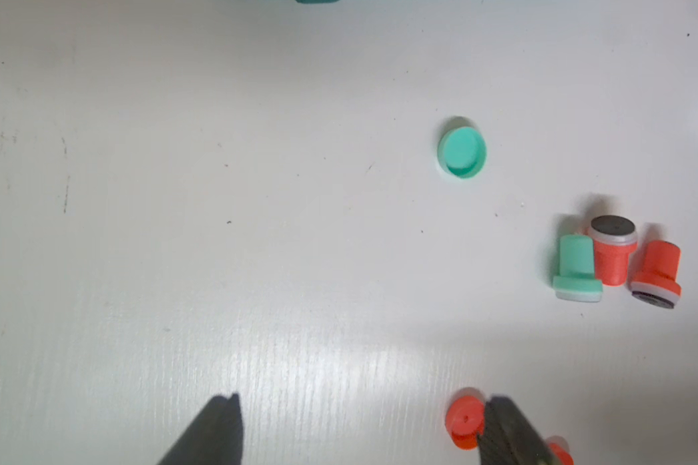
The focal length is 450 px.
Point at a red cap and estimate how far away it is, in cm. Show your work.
Position in the image: (464, 419)
Endpoints: (464, 395), (464, 449)
Span in pixels = 449 - 395 = 54 px
Physical span ≈ 3.0 cm
Depth = focal length * physical span / span in pixels = 450 * 3.0 / 54 = 25.0 cm
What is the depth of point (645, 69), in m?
0.283
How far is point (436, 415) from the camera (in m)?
0.258
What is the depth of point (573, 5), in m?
0.264
